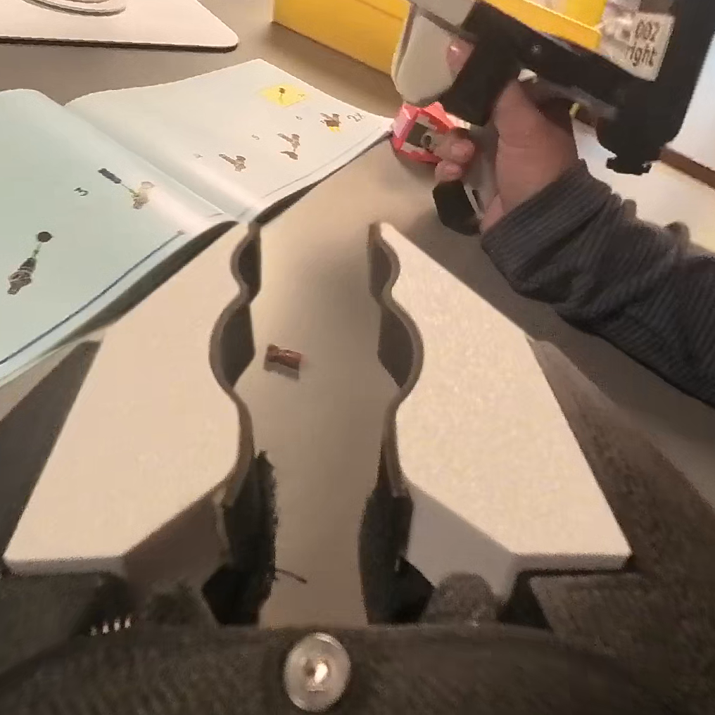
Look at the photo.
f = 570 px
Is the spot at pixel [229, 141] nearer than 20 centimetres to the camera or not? No
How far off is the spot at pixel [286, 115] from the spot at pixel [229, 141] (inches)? 2.8 inches
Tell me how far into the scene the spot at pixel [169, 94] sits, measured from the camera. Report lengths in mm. 330 millimetres
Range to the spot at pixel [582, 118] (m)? 0.570 metres
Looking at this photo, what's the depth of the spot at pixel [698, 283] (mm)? 287 millimetres
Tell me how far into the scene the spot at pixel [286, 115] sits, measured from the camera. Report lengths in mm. 368 millimetres
